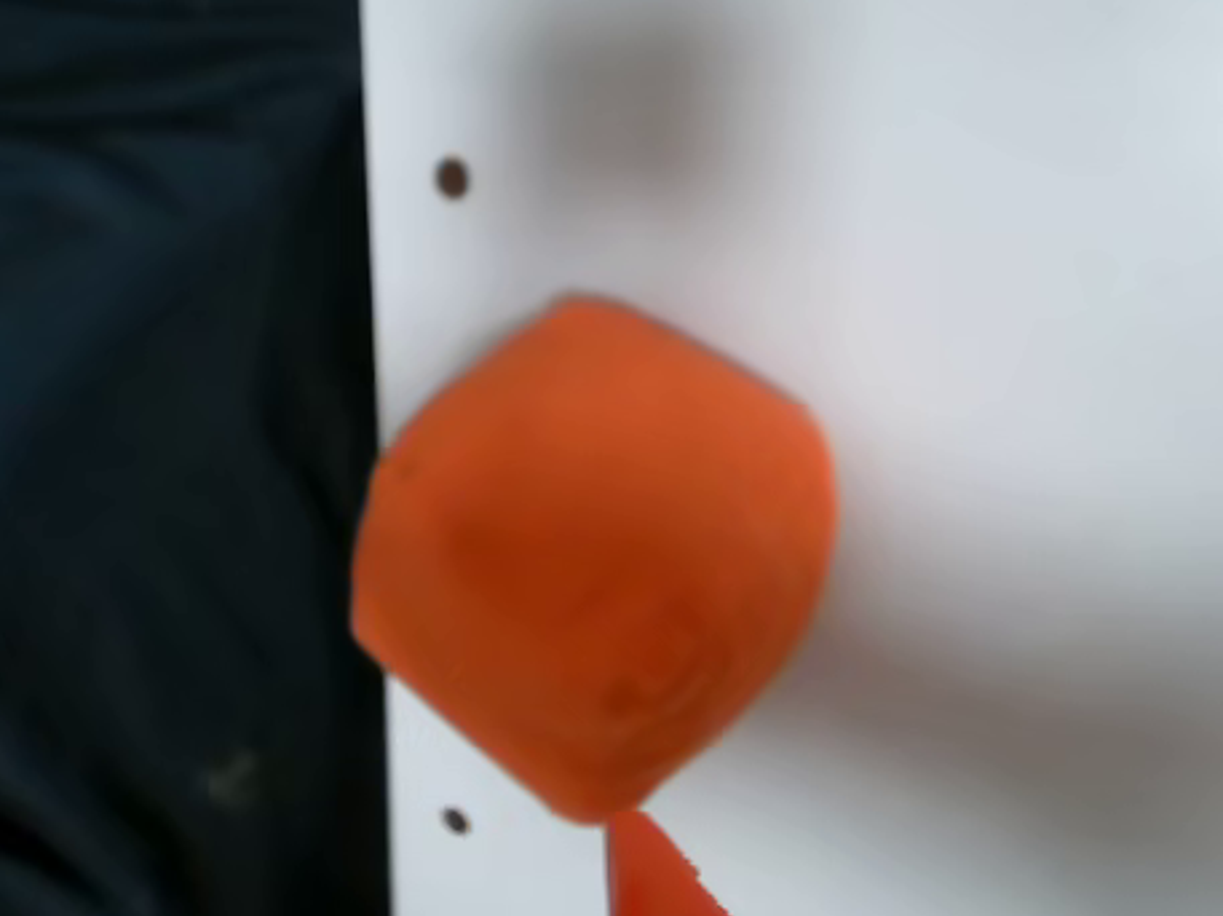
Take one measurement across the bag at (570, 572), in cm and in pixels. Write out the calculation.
Physical size: about 7.6 cm
Edges: (447, 719), (743, 369)
Apparent size = sqrt((743 - 447)^2 + (719 - 369)^2) = 458 px
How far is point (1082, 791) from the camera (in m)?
0.171
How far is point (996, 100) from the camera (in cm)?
13.9
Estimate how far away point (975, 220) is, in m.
0.147
